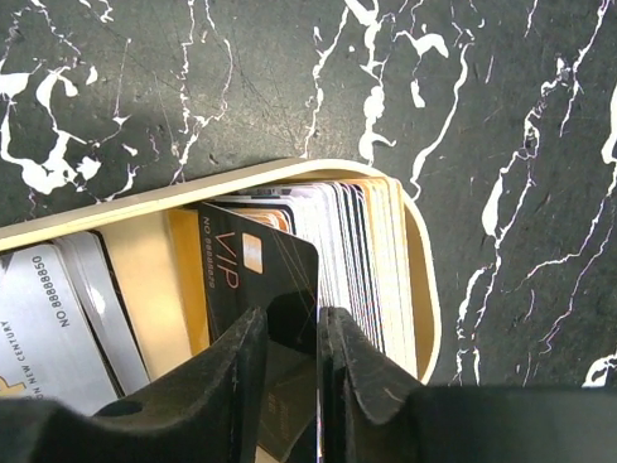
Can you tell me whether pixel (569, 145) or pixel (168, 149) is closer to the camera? In the comparison between pixel (569, 145) and pixel (168, 149), the closer to the camera is pixel (168, 149).
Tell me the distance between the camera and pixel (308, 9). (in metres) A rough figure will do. Pixel (308, 9) has a depth from the camera of 0.19 m.
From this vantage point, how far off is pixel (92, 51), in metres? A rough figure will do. The scene depth at pixel (92, 51) is 0.17 m.
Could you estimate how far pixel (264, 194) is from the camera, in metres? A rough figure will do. The z-distance from the camera to pixel (264, 194) is 0.15 m.
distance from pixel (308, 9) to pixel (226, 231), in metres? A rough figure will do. The 3D distance between pixel (308, 9) and pixel (226, 231) comes to 0.09 m.
